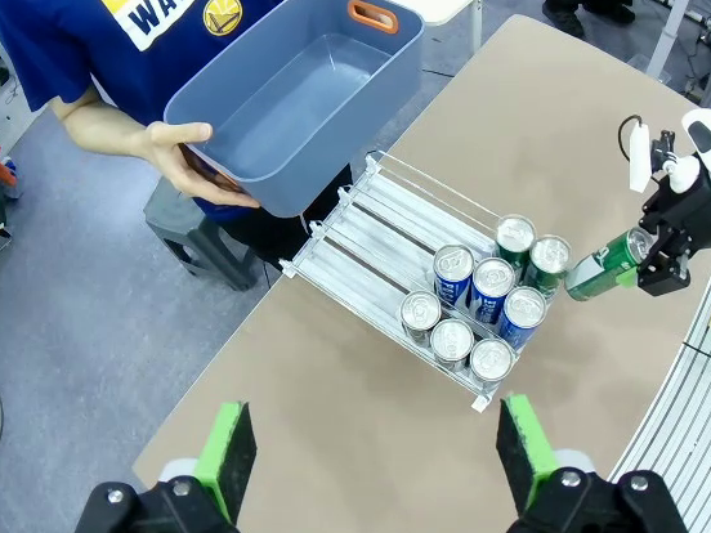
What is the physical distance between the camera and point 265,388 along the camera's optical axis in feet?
2.27

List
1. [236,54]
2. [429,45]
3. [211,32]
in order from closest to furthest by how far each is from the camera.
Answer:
[236,54] < [211,32] < [429,45]

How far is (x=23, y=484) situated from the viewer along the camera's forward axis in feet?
5.11

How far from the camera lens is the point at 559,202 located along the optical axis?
71.0cm

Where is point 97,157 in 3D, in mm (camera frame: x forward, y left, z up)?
(2196, 1400, 582)

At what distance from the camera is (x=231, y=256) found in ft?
5.25

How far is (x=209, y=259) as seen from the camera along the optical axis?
152.4 centimetres

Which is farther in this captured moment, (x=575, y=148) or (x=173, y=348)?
(x=173, y=348)

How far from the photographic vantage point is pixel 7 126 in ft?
8.38

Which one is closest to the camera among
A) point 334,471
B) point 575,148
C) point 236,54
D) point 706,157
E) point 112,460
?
point 706,157

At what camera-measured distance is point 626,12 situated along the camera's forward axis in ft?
6.19

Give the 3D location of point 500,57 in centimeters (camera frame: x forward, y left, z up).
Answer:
(84.2, -29.0, 42.4)

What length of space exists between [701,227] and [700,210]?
0.02 meters

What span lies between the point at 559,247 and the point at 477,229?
0.624ft

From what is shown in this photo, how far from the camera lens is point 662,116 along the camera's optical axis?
0.73 m

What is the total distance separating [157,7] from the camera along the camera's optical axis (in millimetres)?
483

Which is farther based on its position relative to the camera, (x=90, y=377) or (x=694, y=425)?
(x=90, y=377)

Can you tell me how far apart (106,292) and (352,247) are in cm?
157.4

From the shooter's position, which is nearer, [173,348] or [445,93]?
[445,93]

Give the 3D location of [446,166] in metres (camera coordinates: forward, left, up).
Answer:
(0.770, -0.154, 0.171)

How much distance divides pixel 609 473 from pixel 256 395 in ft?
1.78

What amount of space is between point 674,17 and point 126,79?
1.76 metres

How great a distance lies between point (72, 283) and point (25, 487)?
1.00 m
